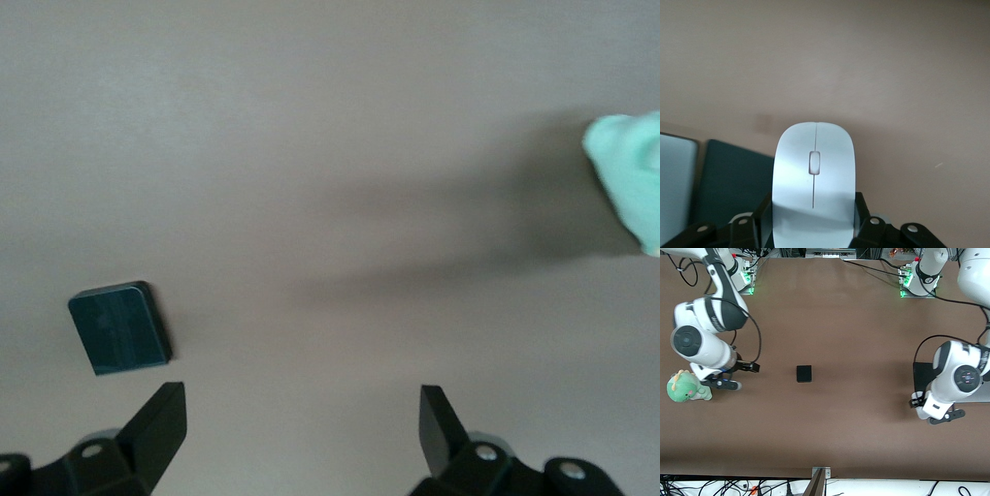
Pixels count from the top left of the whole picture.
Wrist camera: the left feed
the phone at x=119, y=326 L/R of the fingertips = left
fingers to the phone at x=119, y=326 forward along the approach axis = 8.1 inches
